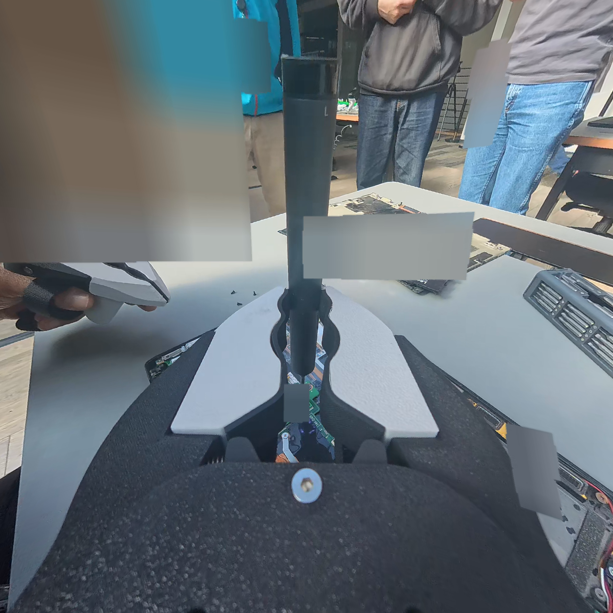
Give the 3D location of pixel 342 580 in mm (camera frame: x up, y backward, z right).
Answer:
(-41, -39, 5)

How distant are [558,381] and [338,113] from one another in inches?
106.60

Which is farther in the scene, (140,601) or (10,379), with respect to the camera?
(10,379)

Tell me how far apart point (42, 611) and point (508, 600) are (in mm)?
69

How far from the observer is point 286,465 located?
0.172ft

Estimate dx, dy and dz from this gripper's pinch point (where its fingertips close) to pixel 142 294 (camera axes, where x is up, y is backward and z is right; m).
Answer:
(0.002, -0.081, -0.143)

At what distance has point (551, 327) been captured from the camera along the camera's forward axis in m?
0.275

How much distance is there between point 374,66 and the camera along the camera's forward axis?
45.35 inches

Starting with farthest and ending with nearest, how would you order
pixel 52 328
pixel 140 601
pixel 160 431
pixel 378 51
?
pixel 378 51, pixel 52 328, pixel 160 431, pixel 140 601

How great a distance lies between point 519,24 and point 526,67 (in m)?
0.160

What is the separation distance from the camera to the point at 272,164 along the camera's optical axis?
116.2 cm

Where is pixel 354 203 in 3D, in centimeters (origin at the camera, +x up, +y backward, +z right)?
(22.7, -56.6, 10.7)

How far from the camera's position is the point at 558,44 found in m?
0.831

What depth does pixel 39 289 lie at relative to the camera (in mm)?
204

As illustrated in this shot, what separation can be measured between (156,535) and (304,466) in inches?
1.07

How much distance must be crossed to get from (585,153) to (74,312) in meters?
1.864

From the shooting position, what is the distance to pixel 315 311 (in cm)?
13.0

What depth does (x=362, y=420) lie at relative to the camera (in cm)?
6.6

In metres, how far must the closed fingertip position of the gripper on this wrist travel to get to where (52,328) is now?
0.255

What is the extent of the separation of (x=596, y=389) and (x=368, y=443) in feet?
0.939

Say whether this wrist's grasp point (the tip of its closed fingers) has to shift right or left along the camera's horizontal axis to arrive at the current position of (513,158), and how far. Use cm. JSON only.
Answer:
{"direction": "right", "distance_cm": 82.7}

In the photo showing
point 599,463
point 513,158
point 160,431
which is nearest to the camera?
point 160,431

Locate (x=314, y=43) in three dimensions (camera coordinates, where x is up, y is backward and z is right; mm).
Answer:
(4950, -4848, 159)

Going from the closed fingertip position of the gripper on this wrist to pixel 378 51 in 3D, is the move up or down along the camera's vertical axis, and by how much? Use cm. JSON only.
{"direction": "up", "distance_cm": 109.2}

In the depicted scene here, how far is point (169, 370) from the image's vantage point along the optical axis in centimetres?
7.8

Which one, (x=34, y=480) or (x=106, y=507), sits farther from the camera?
(x=34, y=480)

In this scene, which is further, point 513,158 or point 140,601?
point 513,158
